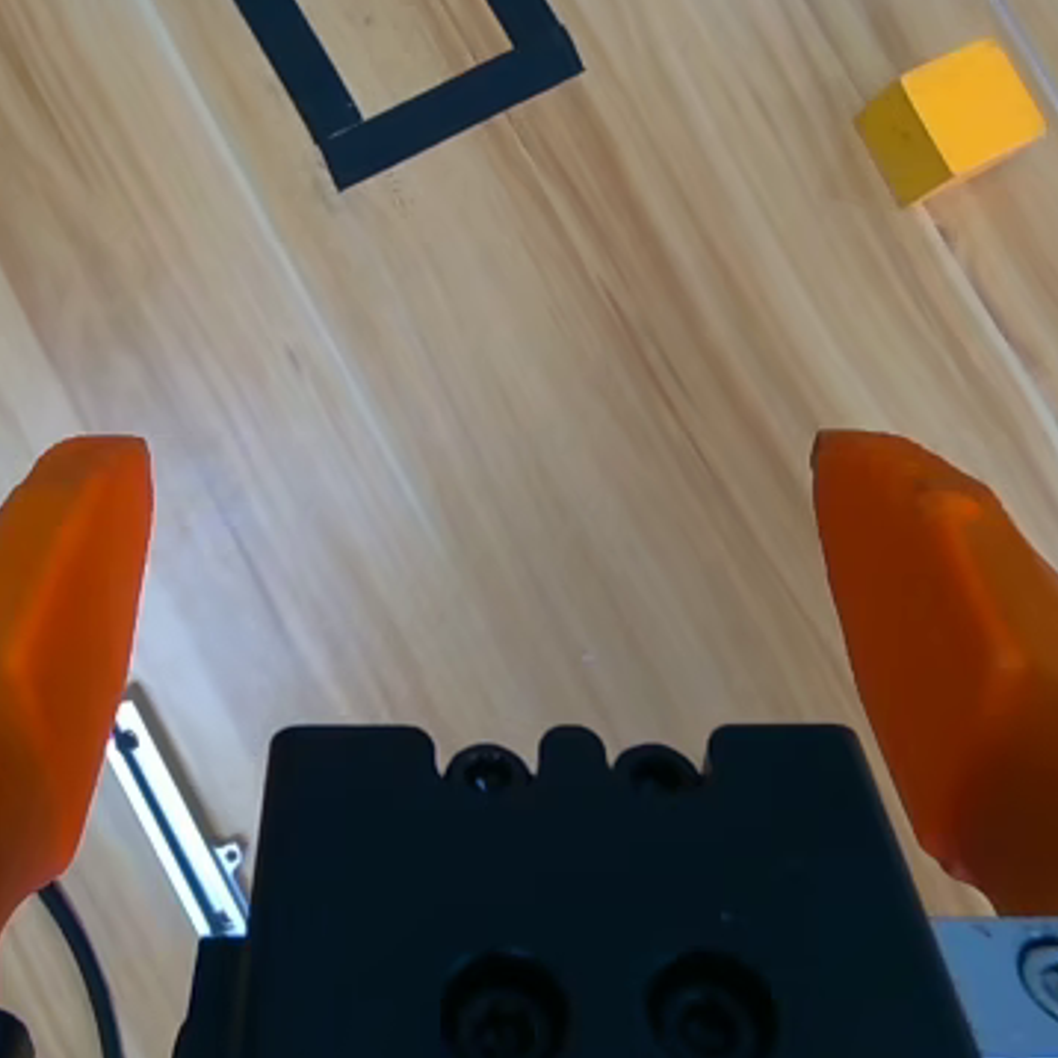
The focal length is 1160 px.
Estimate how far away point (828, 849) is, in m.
0.073
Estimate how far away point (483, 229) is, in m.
0.421
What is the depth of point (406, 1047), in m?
0.062
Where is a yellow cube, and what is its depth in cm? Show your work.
Position in the image: (956, 116)
Edge pixels: (922, 65), (976, 173)
Size in pixels = √((976 - 922)² + (173 - 65)²) = 121 px
True size ≈ 4.1 cm
Depth = focal length · true size / size in pixels = 1160 · 4.1 / 121 = 39.3 cm
